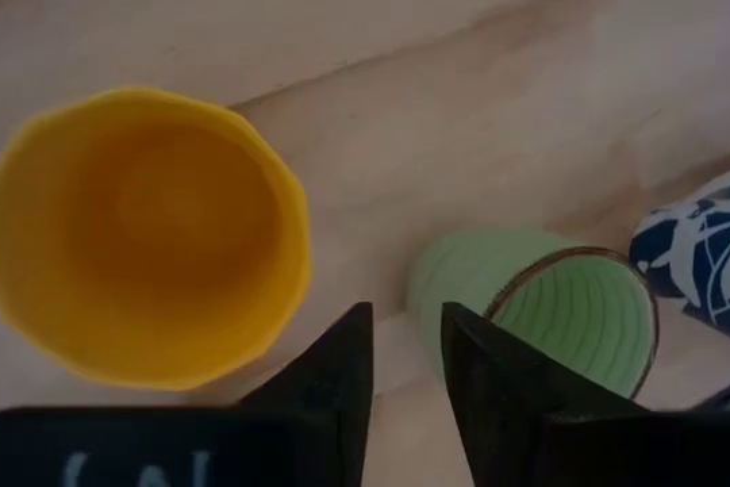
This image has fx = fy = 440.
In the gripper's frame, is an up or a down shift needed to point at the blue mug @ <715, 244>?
Down.
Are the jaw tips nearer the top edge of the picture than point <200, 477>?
Yes.
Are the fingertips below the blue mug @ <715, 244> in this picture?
Yes.
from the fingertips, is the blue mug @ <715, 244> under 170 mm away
No.
